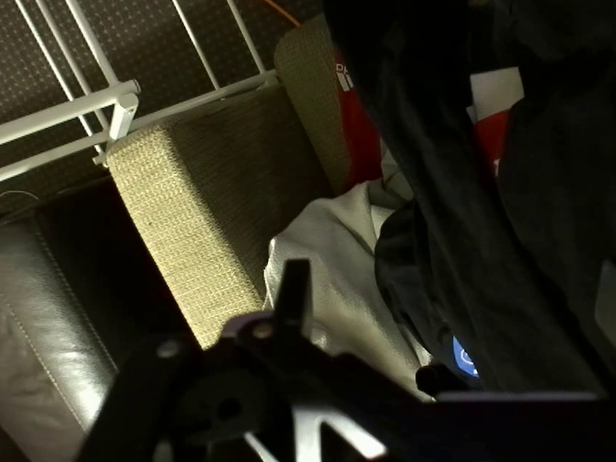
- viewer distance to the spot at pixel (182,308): 59.6 cm
